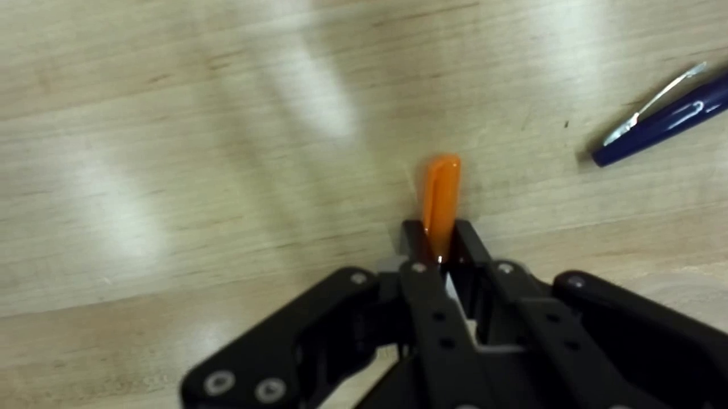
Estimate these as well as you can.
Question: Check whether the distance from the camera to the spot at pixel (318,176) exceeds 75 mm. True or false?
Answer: True.

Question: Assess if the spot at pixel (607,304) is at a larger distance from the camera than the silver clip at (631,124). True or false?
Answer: False.

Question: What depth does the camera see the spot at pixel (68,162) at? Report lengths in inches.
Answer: About 6.3 in.

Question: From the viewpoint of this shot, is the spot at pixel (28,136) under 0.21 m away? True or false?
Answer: True.

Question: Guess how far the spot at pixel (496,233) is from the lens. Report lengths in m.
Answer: About 0.168 m.

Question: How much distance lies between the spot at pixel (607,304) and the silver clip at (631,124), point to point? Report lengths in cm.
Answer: About 7.3 cm.

